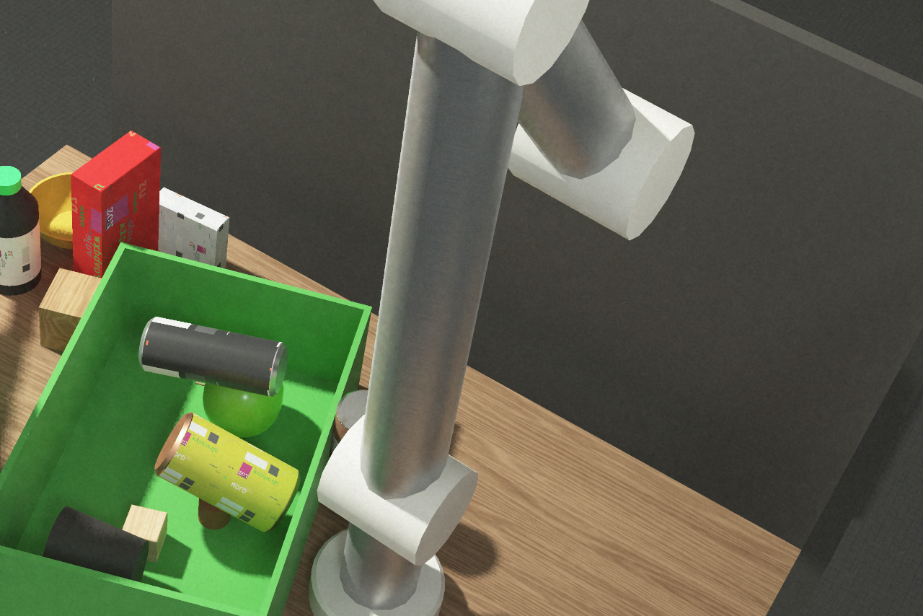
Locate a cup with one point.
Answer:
[96,545]

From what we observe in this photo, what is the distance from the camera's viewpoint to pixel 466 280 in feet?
3.724

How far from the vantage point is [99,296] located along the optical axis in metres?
1.549

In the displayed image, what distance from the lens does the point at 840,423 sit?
162.8cm

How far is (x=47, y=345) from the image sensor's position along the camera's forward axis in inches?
64.85

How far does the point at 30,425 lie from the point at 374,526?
13.08 inches

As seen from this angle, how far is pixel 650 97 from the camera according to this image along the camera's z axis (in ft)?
4.954

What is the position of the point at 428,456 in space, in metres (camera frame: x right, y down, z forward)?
(-0.026, 0.120, 1.293)

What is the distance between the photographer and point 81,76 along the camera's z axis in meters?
3.356

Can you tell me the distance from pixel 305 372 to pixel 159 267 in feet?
0.622

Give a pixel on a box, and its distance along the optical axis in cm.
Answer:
[115,203], 159.8 cm

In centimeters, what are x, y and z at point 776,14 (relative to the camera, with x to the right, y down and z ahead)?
(77.1, -71.8, 391.5)

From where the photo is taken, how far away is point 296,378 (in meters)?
1.670

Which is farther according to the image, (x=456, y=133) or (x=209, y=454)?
(x=209, y=454)

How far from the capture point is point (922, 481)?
2.949 metres

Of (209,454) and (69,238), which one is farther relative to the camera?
(69,238)

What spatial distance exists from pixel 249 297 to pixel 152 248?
164 millimetres

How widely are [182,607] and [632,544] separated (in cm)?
47.7

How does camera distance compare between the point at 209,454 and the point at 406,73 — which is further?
the point at 406,73
